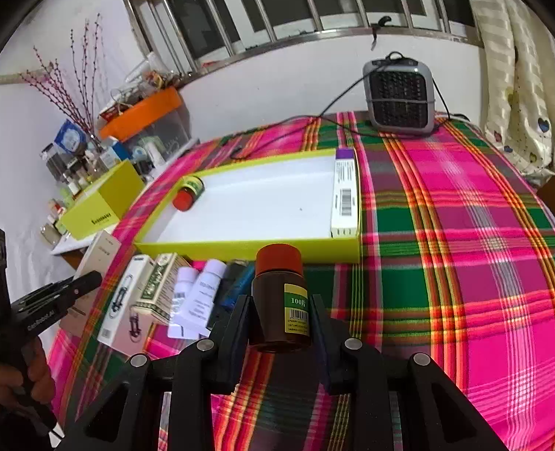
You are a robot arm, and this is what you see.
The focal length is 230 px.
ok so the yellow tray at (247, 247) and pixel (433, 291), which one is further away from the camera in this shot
My answer is the yellow tray at (247, 247).
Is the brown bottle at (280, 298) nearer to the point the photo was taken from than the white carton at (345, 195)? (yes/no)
Yes.
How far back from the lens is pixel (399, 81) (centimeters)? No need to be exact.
Its depth is about 26 cm.
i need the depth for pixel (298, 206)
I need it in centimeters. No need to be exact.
Its depth is about 26 cm.
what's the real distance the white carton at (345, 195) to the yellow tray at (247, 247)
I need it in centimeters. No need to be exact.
They're about 10 cm apart.
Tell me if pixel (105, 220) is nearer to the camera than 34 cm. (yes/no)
No.
